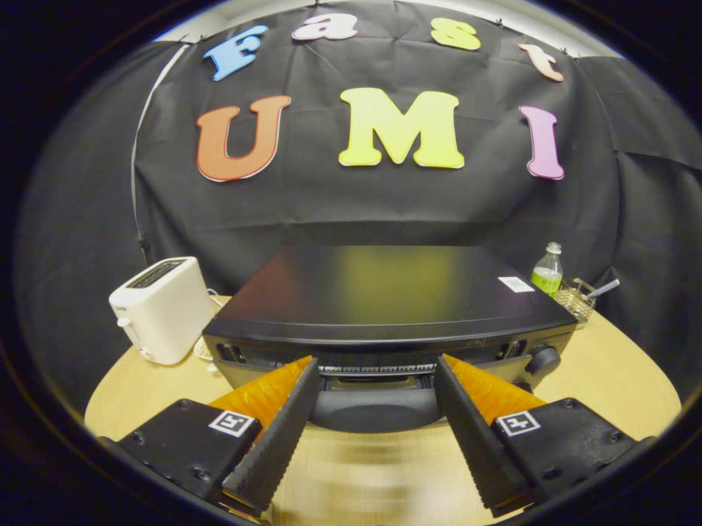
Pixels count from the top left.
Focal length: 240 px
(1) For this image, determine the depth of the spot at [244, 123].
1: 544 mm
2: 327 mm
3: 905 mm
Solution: 1
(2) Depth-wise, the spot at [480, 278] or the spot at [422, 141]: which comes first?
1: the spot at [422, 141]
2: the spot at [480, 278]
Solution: 2
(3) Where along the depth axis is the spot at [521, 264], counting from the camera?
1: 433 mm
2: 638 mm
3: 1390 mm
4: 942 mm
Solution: 2
